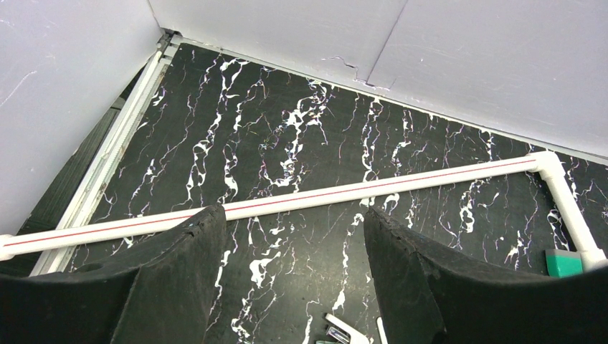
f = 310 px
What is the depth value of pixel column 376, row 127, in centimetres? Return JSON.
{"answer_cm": 54.6}

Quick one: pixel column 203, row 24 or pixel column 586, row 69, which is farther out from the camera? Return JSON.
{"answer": "pixel column 203, row 24"}

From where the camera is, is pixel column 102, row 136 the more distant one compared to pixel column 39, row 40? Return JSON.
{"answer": true}

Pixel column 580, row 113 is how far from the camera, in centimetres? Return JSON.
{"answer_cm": 50.6}

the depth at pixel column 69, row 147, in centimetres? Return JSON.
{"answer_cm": 47.5}

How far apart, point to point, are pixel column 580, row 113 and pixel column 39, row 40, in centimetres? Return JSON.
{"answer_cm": 79.0}

